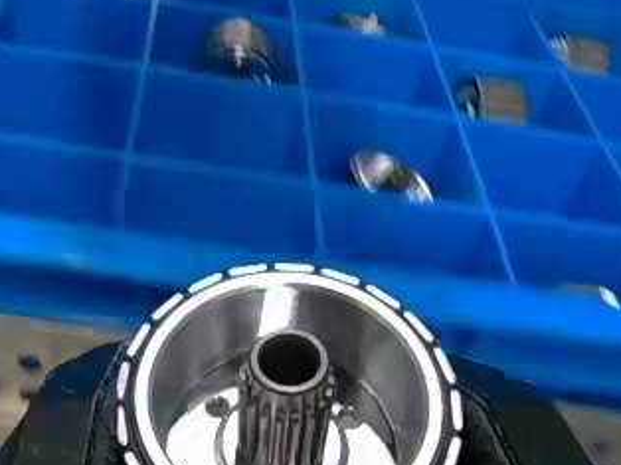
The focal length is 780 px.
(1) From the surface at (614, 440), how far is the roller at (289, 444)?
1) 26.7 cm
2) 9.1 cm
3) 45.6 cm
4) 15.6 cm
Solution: 4) 15.6 cm
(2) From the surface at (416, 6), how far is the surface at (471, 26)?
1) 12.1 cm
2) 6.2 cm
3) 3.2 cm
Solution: 3) 3.2 cm
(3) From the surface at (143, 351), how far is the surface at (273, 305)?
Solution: 1.7 cm
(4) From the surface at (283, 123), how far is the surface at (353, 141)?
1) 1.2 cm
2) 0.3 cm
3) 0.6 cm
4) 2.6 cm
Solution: 4) 2.6 cm
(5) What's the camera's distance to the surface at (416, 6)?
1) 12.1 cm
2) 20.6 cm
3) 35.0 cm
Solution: 3) 35.0 cm
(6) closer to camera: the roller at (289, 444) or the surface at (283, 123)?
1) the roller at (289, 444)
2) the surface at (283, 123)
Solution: 1) the roller at (289, 444)
